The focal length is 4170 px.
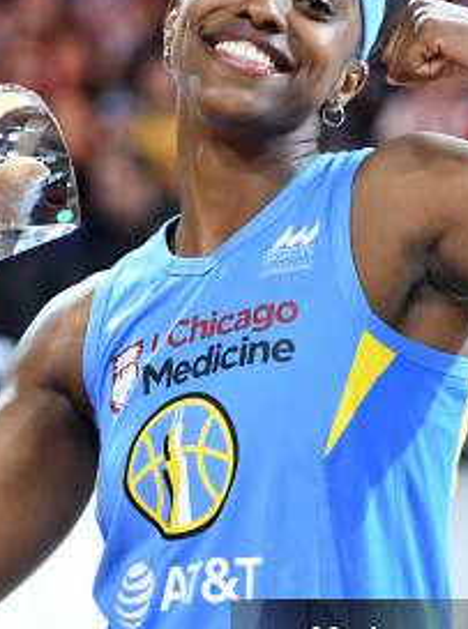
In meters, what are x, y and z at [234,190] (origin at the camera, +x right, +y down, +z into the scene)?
(0.00, -0.13, 4.35)

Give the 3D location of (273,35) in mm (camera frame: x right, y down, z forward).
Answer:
(39, -281, 4203)

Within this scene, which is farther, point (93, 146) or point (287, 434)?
point (93, 146)

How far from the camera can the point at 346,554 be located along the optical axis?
3.99 m

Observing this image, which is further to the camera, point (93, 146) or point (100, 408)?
point (93, 146)

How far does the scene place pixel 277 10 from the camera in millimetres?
4219

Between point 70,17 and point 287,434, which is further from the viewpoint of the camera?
point 70,17

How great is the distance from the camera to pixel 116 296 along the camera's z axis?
4.47 m

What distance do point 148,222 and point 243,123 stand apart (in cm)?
1085

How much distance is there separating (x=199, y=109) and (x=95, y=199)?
11.6 metres

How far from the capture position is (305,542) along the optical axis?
398cm

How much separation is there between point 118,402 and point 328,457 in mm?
356

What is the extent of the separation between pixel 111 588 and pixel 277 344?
0.32 metres

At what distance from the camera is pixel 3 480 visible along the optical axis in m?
4.56

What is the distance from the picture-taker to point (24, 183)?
464cm

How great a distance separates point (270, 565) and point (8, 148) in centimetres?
82

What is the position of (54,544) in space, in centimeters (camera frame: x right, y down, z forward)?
(-20, 26, 465)

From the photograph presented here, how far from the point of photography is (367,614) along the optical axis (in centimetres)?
402

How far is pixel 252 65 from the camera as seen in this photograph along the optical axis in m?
4.21

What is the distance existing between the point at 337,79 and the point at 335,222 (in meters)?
0.24

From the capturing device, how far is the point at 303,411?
4.01 m
